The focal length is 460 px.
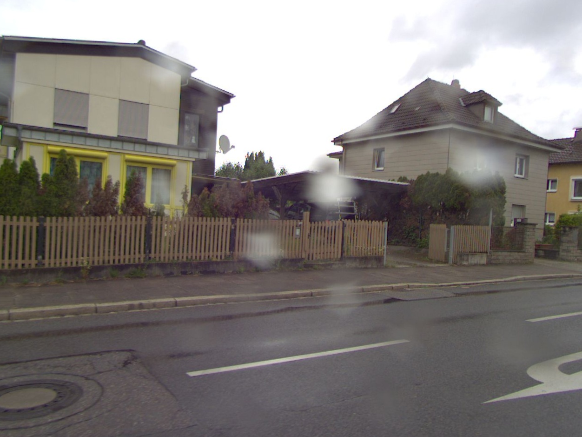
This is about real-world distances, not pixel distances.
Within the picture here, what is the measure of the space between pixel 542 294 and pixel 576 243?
13.8 meters

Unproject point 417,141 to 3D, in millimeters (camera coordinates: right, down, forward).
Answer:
(6940, -4078, 25970)

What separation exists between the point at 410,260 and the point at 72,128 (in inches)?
531

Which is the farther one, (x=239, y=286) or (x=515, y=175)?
(x=515, y=175)

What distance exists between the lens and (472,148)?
1039 inches

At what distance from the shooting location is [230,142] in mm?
22070

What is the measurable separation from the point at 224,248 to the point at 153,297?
344 centimetres

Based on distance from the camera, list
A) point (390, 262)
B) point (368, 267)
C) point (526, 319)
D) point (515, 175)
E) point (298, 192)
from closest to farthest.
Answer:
point (526, 319) < point (368, 267) < point (390, 262) < point (298, 192) < point (515, 175)

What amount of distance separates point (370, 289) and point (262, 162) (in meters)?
18.9

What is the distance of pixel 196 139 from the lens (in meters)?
21.6

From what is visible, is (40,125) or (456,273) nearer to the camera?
(456,273)

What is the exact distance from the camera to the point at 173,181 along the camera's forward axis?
17447 mm

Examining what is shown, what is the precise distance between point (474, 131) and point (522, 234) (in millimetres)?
9509

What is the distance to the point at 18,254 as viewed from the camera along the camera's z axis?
8.68 meters

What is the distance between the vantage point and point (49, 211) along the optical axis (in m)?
9.20

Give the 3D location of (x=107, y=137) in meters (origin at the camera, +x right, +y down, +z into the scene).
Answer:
(-6.53, -2.76, 15.79)

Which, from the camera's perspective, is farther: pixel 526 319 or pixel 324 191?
pixel 324 191

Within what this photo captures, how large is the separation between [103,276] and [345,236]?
6.69m

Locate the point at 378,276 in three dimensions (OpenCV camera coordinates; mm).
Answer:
(2084, 1351, 11235)

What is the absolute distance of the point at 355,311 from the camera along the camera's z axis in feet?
42.2

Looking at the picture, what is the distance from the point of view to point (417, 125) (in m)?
25.4

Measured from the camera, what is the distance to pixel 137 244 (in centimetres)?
1021

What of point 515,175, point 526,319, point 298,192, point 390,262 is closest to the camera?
point 526,319
